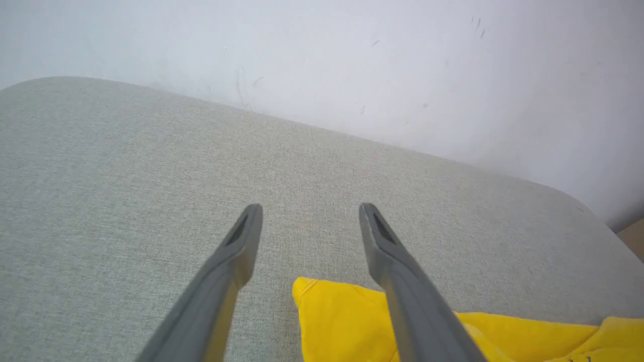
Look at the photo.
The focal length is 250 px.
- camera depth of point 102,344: 6 inches
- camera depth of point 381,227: 3 inches
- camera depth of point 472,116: 22 inches
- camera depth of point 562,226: 14 inches
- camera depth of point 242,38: 18 inches
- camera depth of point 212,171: 10 inches
